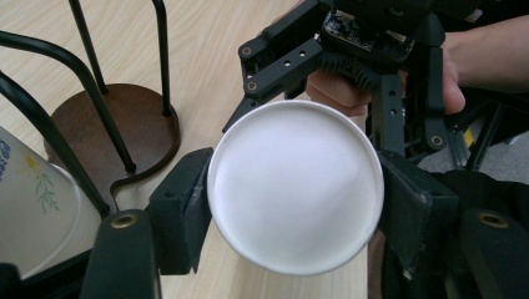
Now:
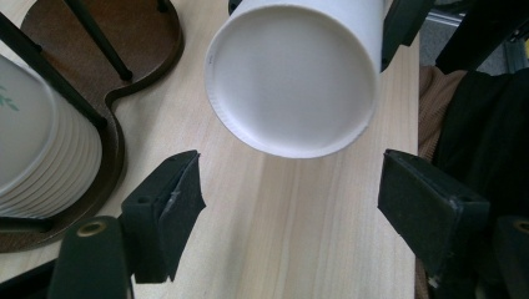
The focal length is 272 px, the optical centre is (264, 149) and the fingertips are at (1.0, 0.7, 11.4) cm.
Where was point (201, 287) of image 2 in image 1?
out of view
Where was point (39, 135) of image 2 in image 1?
[65, 228]
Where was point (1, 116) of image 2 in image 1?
[47, 216]
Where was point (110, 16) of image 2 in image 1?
[123, 117]
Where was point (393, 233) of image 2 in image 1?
out of view
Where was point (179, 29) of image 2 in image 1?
[178, 130]
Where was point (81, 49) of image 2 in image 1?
[95, 143]
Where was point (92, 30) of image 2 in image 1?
[110, 128]
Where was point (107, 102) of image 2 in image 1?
[111, 190]
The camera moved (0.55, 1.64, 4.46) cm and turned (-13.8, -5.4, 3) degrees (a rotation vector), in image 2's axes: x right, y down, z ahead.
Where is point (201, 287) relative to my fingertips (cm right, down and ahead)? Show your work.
Match in image 1: out of view, so can't triangulate
Estimated depth ≈ 15.5 cm
Right of the camera = (x - centre x) × depth / focal length = (201 - 264) × 15.5 / 272 = -3.6 cm
Down from the camera = (y - centre y) × depth / focal length = (287 - 149) × 15.5 / 272 = 7.9 cm
Offset = (right, down, depth) - fingertips = (-3.6, 7.9, 15.5) - (1.0, 0.7, 11.4) = (-4.6, 7.2, 4.1) cm
Between the fingers? no
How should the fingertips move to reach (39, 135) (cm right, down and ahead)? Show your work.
Match in image 1: (65, 228)
Lens distortion: small
With the camera's turn undone = (65, 228) rotated by (13.8, 5.4, -3) degrees = (111, 166)
Parallax in x = 111 - 39 = 72 px
Pixels from centre = 111 - 264 = -153 px
Depth = (focal length × move right - pixels from centre × move ahead) / parallax = (272 × 0.55 - (-153) × 4.46) / 72 = (149.6 - (-682.38)) / 72 = 831.98 / 72 = 11.6 cm
Right of the camera = (x - centre x) × depth / focal length = (39 - 264) × 11.6 / 272 = -9.6 cm
Down from the camera = (y - centre y) × depth / focal length = (135 - 149) × 11.6 / 272 = -0.6 cm
Offset = (right, down, depth) - fingertips = (-9.6, -0.6, 11.6) - (1.0, 0.7, 11.4) = (-10.6, -1.3, 0.2) cm
Between the fingers? no
